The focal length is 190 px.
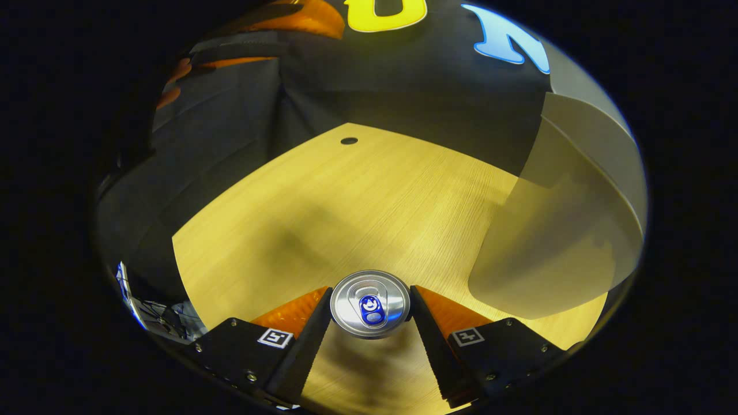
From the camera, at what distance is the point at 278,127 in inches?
26.47

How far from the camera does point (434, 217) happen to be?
1.109 ft

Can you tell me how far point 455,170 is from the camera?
0.438 meters

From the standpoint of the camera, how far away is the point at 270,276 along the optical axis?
10.83 inches

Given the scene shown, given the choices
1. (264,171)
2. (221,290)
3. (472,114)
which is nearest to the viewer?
(221,290)

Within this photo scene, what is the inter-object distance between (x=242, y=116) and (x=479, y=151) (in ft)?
3.260

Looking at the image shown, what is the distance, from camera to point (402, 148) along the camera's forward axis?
51.4 cm

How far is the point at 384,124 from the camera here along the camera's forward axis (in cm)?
60.9

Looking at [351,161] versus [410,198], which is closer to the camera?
[410,198]

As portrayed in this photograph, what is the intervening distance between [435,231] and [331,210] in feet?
0.653

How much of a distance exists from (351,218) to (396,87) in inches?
19.60

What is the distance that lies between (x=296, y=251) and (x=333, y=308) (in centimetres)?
20.8

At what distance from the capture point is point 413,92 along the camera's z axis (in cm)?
42.5

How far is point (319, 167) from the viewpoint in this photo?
472mm

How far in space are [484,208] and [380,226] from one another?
0.749 ft

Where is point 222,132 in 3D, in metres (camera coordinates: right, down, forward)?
(-0.747, -0.555, 0.659)

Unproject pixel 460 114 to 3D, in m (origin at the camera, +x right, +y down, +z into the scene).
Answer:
(0.270, -0.356, 0.398)

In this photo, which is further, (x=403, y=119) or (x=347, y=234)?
(x=403, y=119)

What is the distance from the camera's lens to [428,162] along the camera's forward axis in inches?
18.24

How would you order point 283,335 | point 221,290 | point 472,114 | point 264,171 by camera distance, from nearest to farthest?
point 283,335
point 221,290
point 472,114
point 264,171

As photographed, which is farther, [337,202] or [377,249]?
[337,202]

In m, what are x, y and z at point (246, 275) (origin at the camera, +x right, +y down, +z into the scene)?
(-0.209, 0.101, 0.275)

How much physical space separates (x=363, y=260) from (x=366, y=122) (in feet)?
2.061
